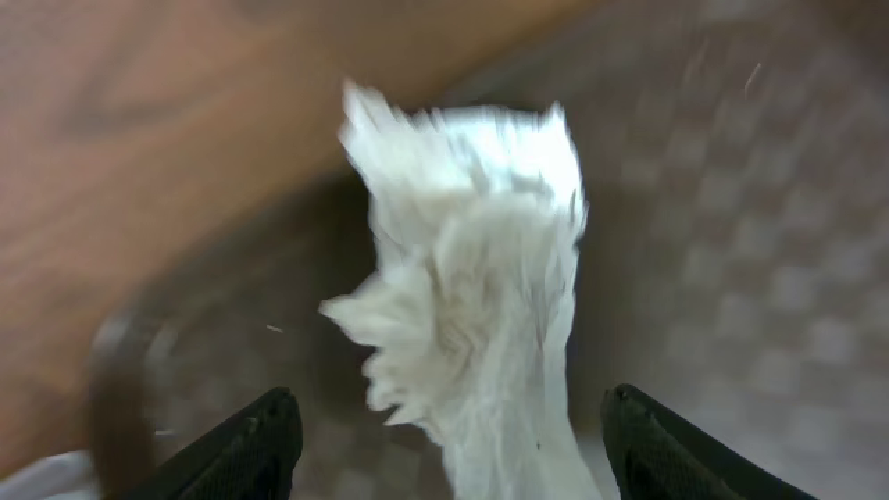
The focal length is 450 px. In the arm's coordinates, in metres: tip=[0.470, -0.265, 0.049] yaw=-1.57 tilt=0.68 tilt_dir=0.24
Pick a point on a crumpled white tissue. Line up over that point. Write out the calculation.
Crumpled white tissue: pixel (472, 300)
Going straight down, the gripper lands at: (465, 395)
Gap right in the picture ≈ 0.002 m
Gap up in the picture ≈ 0.026 m
Picture right, in the arm's axes = (cos(yaw), sin(yaw)) = (cos(-1.57), sin(-1.57)) = (0.001, -1.000)
Picture up, in the arm's axes = (-sin(yaw), cos(yaw)) = (1.000, 0.001)
Move = gap right * picture right + gap up * picture up = 0.002 * (0.001, -1.000) + 0.026 * (1.000, 0.001) = (0.026, -0.002) m
New position = tip + move = (0.470, -0.265) + (0.026, -0.002) = (0.496, -0.267) m
Length of the move = sqrt(0.026^2 + (-0.002)^2) = 0.026 m
Already lined up (within 0.02 m)? 0.026 >= 0.02, so no
